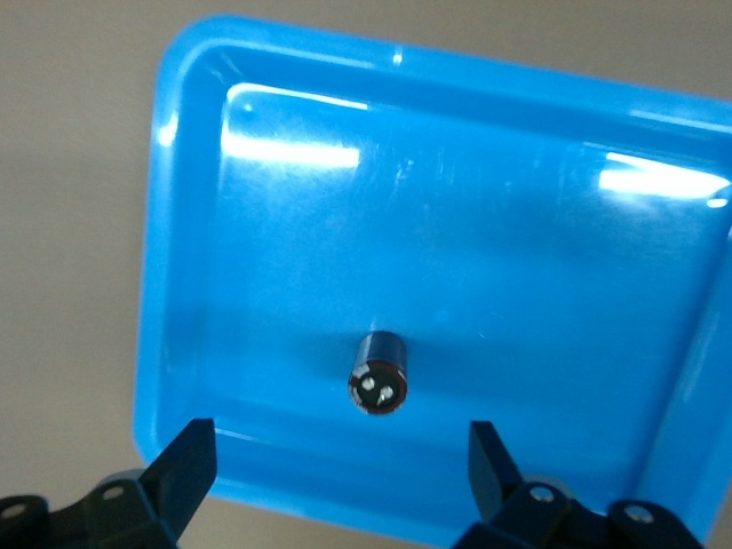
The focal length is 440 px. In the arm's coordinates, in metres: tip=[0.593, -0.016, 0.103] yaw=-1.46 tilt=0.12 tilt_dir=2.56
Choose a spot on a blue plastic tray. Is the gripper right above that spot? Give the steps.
Blue plastic tray: at (183, 287)
Where the gripper would land: (358, 381)
Offset right in the picture ≈ -0.102 m
Offset up in the picture ≈ 0.044 m
Picture right, in the arm's axes = (cos(yaw), sin(yaw)) = (cos(-1.46), sin(-1.46)) = (0.111, -0.994)
Picture up, in the arm's axes = (-sin(yaw), cos(yaw)) = (0.994, 0.111)
Move = offset right × picture right + offset up × picture up = -0.102 × (0.111, -0.994) + 0.044 × (0.994, 0.111) = (0.032, 0.106) m
New position = tip + move = (0.593, -0.016) + (0.032, 0.106) = (0.625, 0.090) m
Distance to move = √(0.032² + 0.106²) = 0.111 m
Lined up (within 0.02 m)? 0.111 ≥ 0.02, so no
